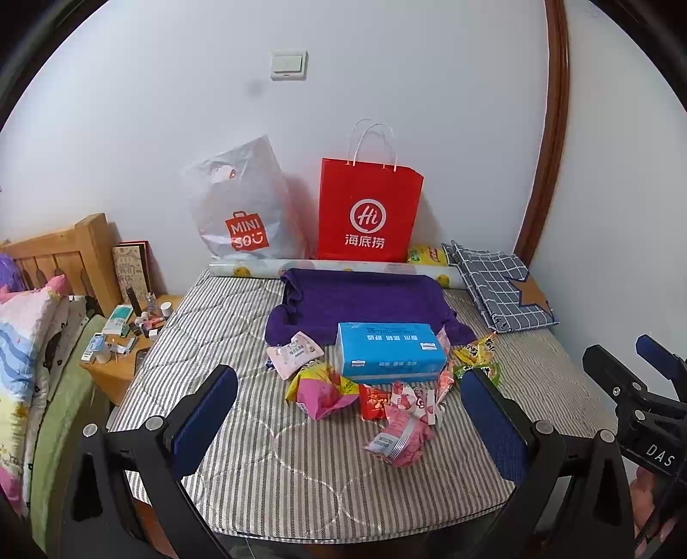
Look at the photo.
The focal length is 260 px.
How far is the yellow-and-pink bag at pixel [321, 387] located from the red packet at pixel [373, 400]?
~7.7 centimeters
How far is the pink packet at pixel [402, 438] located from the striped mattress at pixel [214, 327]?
~37.8 centimeters
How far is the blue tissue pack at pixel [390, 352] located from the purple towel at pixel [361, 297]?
~23.0 centimeters
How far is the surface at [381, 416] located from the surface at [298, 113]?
~67.1 centimeters
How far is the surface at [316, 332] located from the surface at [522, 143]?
~81.6 centimeters
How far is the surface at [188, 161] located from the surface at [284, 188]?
~32.3 centimeters
